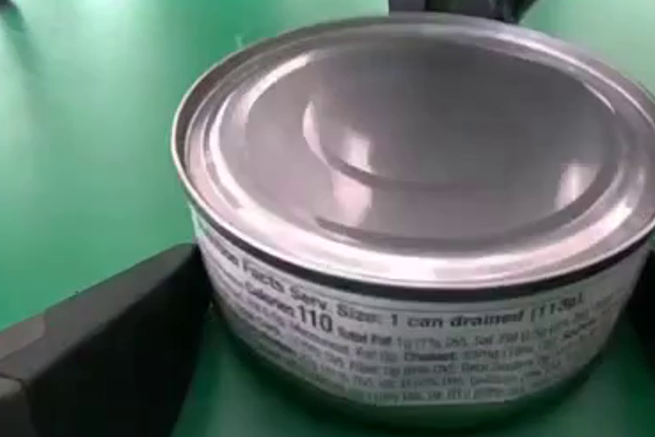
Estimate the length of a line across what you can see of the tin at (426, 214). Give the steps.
Real span ≈ 7.2 cm
Endpoints: (426, 15), (426, 421)
Apparent span = 421 - 15 = 406 px
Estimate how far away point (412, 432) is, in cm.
8.8
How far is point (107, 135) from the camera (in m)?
0.146
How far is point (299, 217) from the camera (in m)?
0.076
